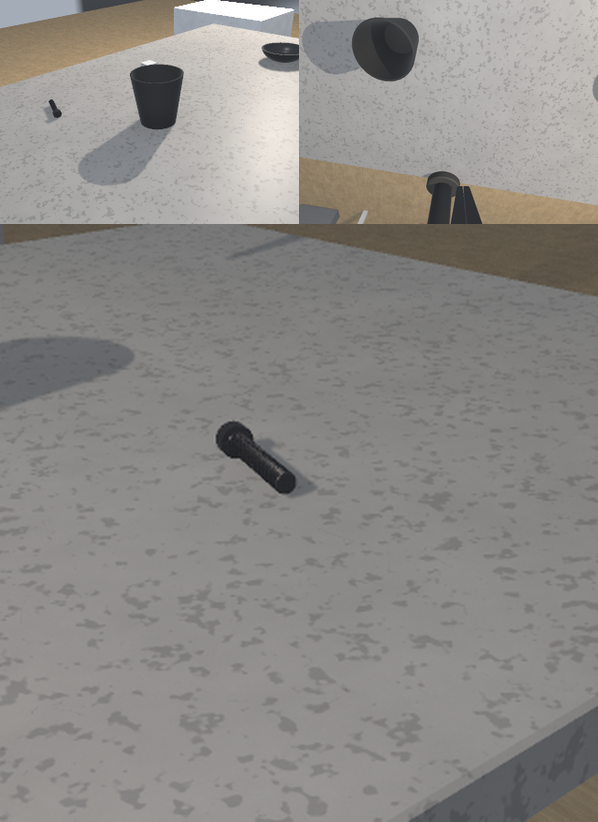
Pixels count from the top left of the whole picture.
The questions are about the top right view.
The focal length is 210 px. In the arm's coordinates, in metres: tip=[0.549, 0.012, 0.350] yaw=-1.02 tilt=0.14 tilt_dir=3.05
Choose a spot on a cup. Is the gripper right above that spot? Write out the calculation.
Cup: at (385, 47)
Where the gripper would land: (468, 52)
Gap right in the image ≈ -0.146 m
Gap up in the image ≈ 0.007 m
Image right, in the arm's axes = (cos(yaw), sin(yaw)) = (cos(-1.02), sin(-1.02)) = (0.523, -0.852)
Image up, in the arm's axes = (-sin(yaw), cos(yaw)) = (0.852, 0.523)
Move = gap right * image right + gap up * image up = -0.146 * (0.523, -0.852) + 0.007 * (0.852, 0.523) = (-0.070, 0.128) m
New position = tip + move = (0.549, 0.012) + (-0.070, 0.128) = (0.479, 0.140) m
Length of the move = sqrt((-0.070)^2 + 0.128^2) = 0.146 m
Lined up (within 0.02 m)? 0.146 >= 0.02, so no
